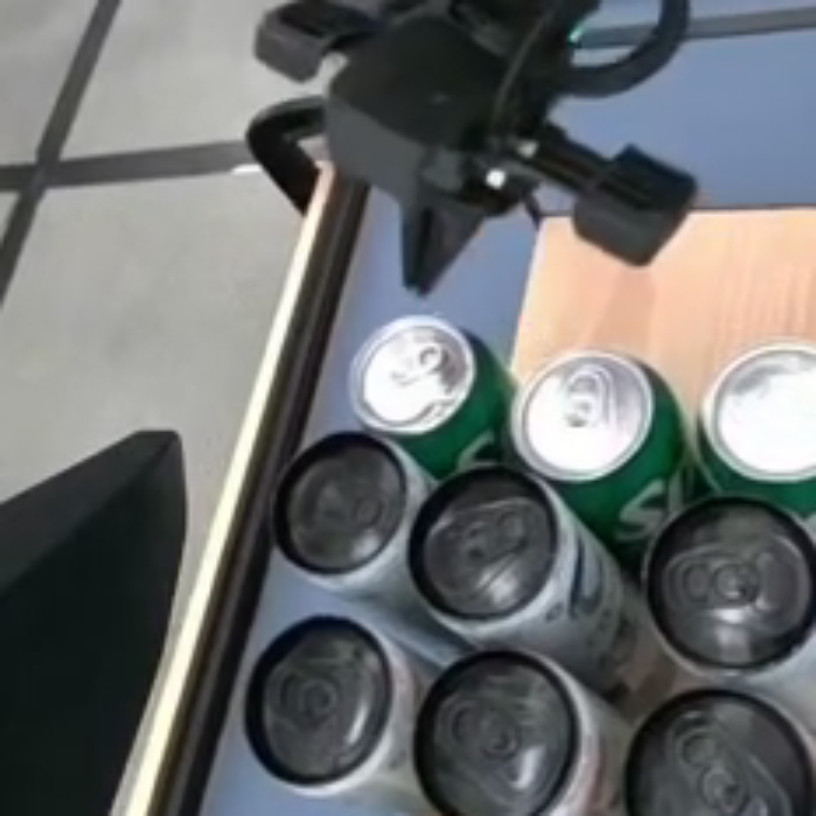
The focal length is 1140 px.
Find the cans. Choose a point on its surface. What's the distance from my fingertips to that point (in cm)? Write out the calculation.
Where the fingertips would meet: pixel (549, 481), depth ≈ 11.0 cm
Cans: pixel (523, 576), depth ≈ 37.2 cm
Ahead = object depth - fingertip depth = 37.2 - 11.0 = 26.2 cm
Right of the fingertips ≈ 1.6 cm
Down from the fingertips ≈ 7.7 cm
Straight-line distance = √(ahead² + right² + down²) = √(26.2² + 1.6² + 7.7²) = 27.4 cm
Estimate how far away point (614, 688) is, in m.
0.425
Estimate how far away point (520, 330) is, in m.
0.597
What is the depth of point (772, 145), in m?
0.651
